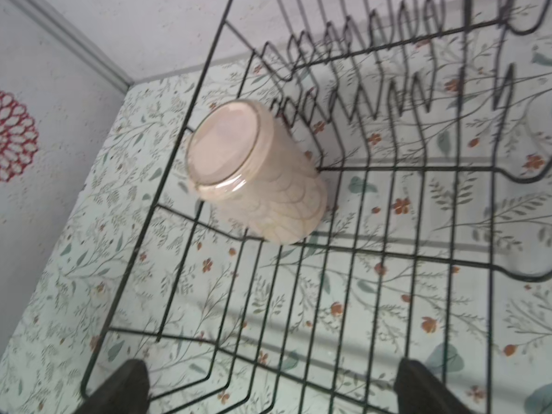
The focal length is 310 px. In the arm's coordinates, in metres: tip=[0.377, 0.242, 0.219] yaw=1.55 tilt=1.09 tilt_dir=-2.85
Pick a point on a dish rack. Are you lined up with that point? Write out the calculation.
Dish rack: pixel (390, 49)
Spot straight below the gripper: (402, 390)
Error right in the picture ≈ 0.060 m (measured parallel to the ground, though from here the point appears left of the landing spot)
Error up in the picture ≈ 0.334 m
Picture right, in the arm's axes = (cos(yaw), sin(yaw)) = (cos(1.55), sin(1.55)) = (0.021, 1.000)
Picture up, in the arm's axes = (-sin(yaw), cos(yaw)) = (-1.000, 0.021)
Move = error right × picture right + error up × picture up = 0.060 × (0.021, 1.000) + 0.334 × (-1.000, 0.021) = (-0.333, 0.067) m
New position = tip + move = (0.377, 0.242) + (-0.333, 0.067) = (0.044, 0.309) m
Distance to move = √((-0.333)² + 0.067²) = 0.340 m
Lined up (within 0.02 m)? 0.340 ≥ 0.02, so no
